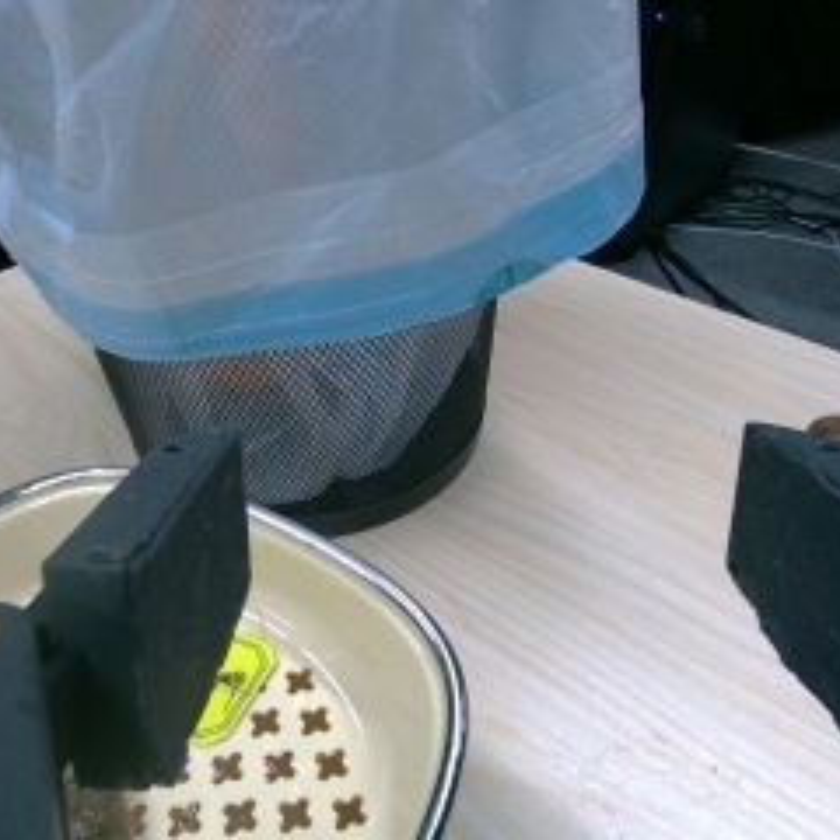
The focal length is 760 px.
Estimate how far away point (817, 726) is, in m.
0.275
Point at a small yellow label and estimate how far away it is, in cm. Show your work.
Location: (250, 659)
Edges: (214, 743), (259, 641)
Size in pixels = sqrt((259 - 214)^2 + (743 - 641)^2) = 111 px
Actual size: about 2.5 cm
Distance from the camera = focal length * actual size / size in pixels = 760 * 2.5 / 111 = 17.1 cm
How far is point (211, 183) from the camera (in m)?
0.217
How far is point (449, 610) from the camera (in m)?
0.321
